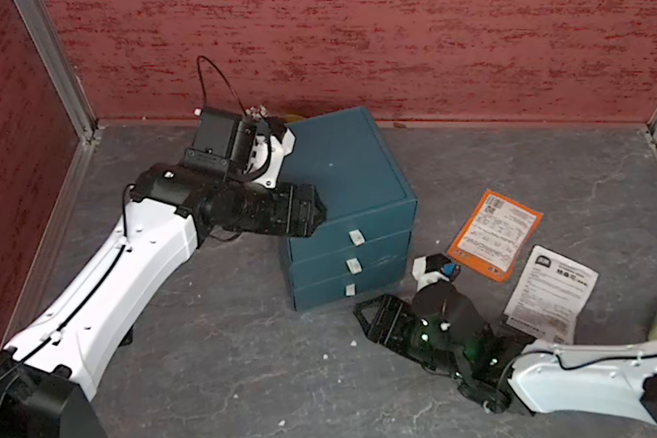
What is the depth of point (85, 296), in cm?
48.0
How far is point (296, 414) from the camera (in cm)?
86.8
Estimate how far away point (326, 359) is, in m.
0.919
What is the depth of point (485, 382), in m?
0.677
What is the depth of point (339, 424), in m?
0.859
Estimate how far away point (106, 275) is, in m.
0.497
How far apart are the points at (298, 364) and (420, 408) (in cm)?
19.3
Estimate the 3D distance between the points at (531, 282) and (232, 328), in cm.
49.3
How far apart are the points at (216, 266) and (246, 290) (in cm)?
7.4
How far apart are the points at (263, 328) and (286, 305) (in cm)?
5.2
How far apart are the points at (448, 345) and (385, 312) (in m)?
0.122
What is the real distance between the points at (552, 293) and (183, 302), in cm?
60.5
